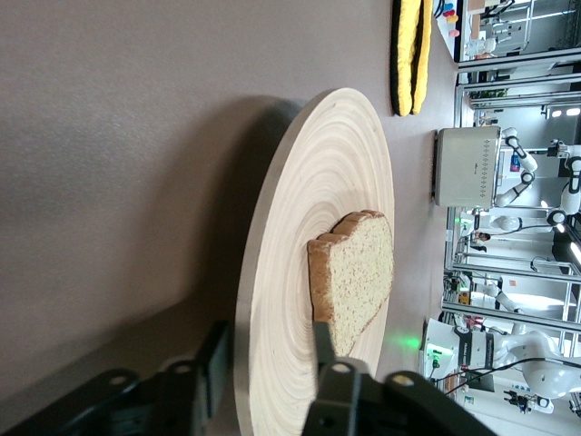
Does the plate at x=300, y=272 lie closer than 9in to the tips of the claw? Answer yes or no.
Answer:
Yes.
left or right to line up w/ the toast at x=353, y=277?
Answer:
Right.
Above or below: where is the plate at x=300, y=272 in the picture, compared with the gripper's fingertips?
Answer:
Above.
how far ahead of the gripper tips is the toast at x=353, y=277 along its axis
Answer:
About 153mm.
